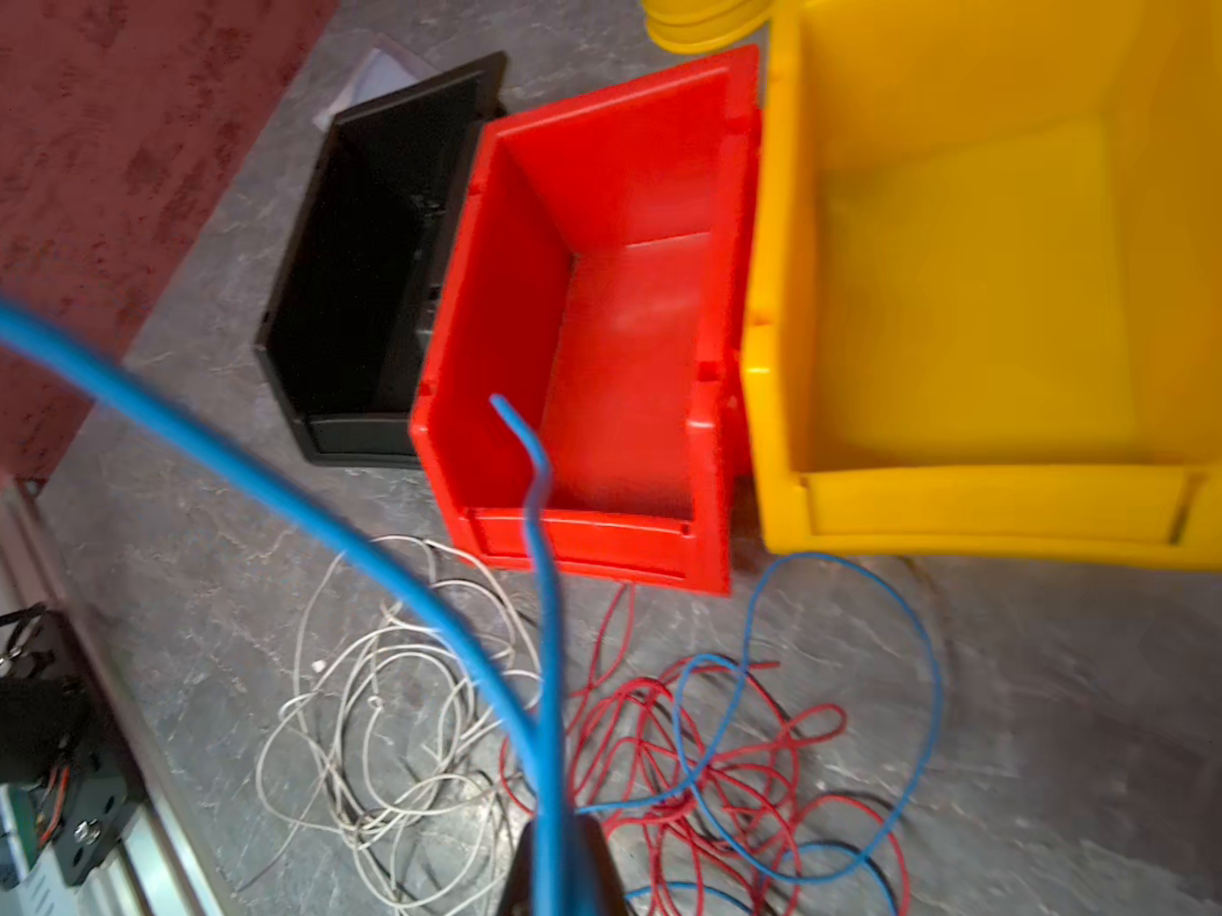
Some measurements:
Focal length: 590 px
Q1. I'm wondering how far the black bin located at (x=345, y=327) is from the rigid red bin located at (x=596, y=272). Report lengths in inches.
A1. Approximately 5.8 inches.

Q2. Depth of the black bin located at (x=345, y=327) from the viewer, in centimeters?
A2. Maybe 34.4 centimeters.

